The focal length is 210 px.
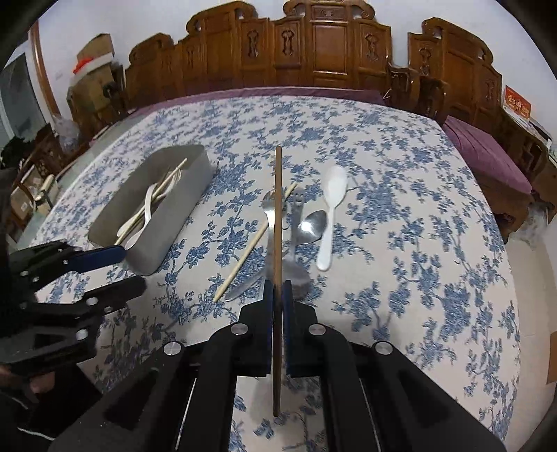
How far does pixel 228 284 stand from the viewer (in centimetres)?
21.3

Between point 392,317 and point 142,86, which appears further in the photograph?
point 142,86

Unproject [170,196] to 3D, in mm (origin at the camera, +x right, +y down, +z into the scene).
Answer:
(-131, -47, 236)

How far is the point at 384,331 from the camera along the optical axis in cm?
16.9

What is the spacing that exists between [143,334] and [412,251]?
319mm

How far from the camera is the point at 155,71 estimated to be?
1134 millimetres

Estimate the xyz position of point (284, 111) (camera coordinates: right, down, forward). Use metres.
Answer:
(0.017, -0.315, 0.486)

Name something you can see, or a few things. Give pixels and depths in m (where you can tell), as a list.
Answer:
- purple seat cushion [487,156]
- tray [174,216]: 0.251 m
- brown chopstick [277,223]: 0.146 m
- white spoon [332,204]: 0.266 m

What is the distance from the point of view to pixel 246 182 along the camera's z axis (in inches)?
12.36

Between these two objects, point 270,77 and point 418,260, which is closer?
point 418,260

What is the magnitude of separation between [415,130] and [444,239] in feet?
1.161

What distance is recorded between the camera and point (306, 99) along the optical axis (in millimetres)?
547

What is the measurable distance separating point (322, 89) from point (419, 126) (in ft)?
2.403

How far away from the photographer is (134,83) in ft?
3.997

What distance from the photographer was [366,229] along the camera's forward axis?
9.54 inches

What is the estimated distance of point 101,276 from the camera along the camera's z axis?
0.754 ft

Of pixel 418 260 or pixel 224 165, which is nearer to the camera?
pixel 418 260

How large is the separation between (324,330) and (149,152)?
1.824ft
